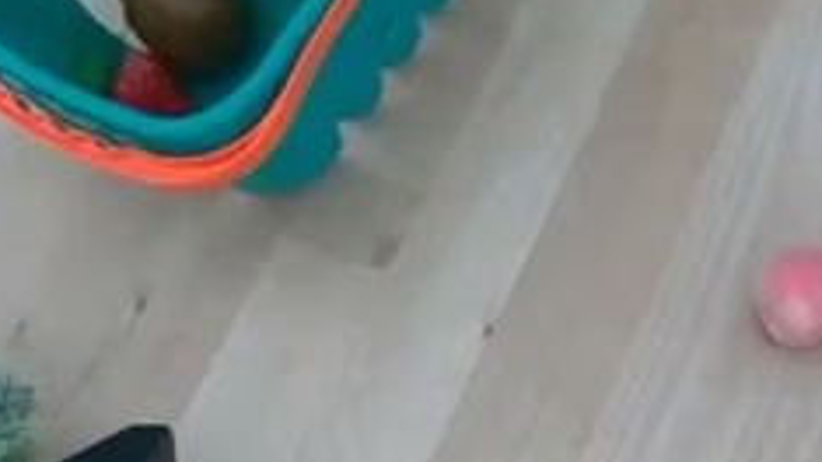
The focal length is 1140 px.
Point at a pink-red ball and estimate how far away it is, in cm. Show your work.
Location: (813, 281)
Endpoints: (806, 250), (806, 348)
Apparent size = 348 - 250 = 98 px
Physical size: about 3.2 cm
Depth = focal length * physical size / apparent size = 1140 * 3.2 / 98 = 37.2 cm
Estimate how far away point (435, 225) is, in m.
0.426
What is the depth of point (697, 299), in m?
0.395
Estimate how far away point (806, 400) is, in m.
0.376
